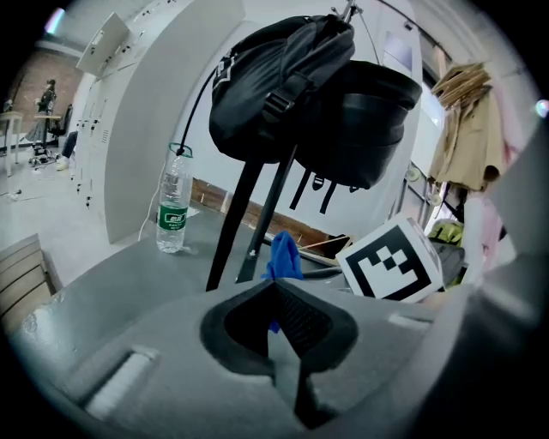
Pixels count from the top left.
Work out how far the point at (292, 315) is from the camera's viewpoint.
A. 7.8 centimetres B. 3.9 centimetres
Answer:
A.
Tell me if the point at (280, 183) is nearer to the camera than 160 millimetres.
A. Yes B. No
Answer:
B.
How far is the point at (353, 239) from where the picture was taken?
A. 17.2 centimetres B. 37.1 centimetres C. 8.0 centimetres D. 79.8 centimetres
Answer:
D.
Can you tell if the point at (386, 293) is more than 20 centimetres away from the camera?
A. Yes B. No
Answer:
B.
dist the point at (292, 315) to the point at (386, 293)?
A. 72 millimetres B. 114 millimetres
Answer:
A.
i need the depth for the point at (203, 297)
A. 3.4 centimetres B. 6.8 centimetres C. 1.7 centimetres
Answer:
B.
